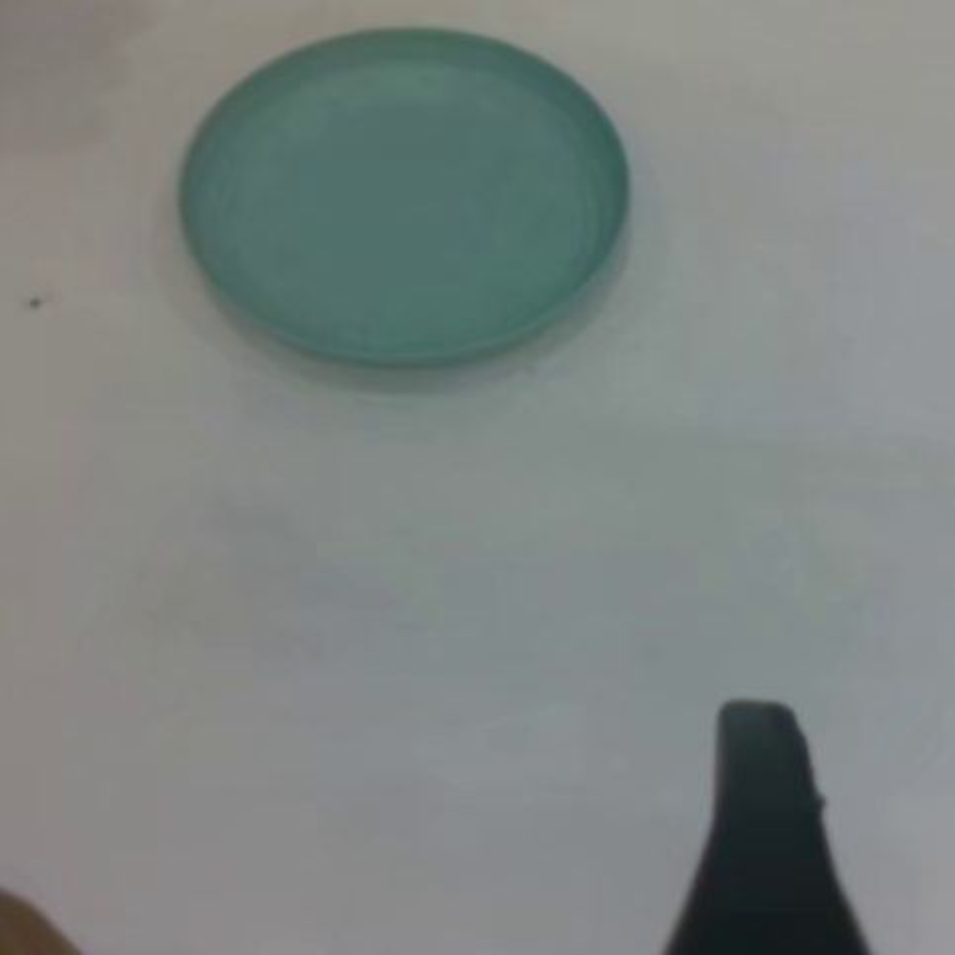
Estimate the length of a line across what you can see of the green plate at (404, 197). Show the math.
Physical size ~ 20.3 cm
Edges: (182, 197), (627, 197)
Apparent size = 627 - 182 = 445 px
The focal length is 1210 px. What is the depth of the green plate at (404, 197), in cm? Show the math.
Depth = focal length * physical size / apparent size = 1210 * 20.3 / 445 = 55.2 cm
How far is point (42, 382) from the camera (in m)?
0.51
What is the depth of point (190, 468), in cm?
49.3
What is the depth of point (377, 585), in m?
0.47
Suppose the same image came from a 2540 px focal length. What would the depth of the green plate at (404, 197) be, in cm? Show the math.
Depth = focal length * physical size / apparent size = 2540 * 20.3 / 445 = 115.9 cm
